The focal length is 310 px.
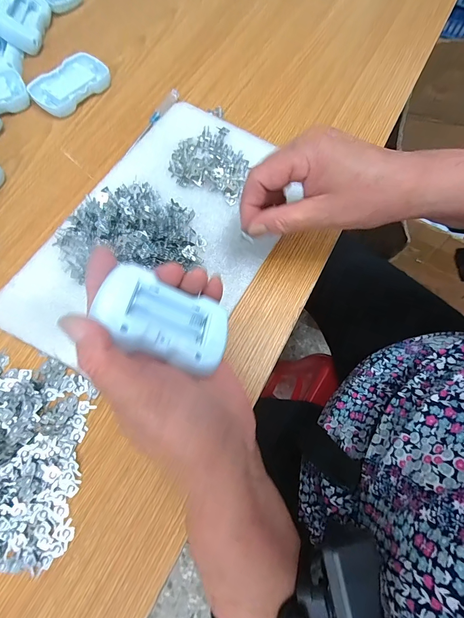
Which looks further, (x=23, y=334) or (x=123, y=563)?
(x=23, y=334)

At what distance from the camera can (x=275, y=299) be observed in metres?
0.294

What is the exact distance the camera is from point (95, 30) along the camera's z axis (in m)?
0.419

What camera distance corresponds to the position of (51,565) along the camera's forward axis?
0.224 metres

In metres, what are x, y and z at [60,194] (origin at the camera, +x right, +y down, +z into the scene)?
(-0.179, -0.119, 0.325)

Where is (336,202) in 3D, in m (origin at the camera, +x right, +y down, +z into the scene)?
(0.075, -0.076, 0.223)

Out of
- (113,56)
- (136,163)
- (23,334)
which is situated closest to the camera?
(23,334)

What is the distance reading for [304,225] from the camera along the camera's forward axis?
240 millimetres

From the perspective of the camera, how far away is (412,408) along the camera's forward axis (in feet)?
0.867

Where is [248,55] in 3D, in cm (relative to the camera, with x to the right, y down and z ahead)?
(2.2, -33.0, 40.6)

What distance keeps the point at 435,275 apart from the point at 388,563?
1.967 ft

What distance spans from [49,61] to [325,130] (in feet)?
1.337

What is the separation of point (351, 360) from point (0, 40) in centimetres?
66.8

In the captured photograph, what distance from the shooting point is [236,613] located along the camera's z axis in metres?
0.166

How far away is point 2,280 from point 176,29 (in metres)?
0.396

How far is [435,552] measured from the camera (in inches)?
6.99

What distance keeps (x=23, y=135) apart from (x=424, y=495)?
510 mm

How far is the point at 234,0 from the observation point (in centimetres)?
43.6

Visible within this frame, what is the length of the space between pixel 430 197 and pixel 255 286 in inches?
5.99

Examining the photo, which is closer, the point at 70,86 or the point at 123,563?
the point at 123,563

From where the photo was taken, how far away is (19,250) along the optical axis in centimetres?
30.3

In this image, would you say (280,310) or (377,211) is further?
(280,310)

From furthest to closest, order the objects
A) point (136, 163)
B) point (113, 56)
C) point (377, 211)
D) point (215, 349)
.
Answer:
point (113, 56), point (136, 163), point (377, 211), point (215, 349)
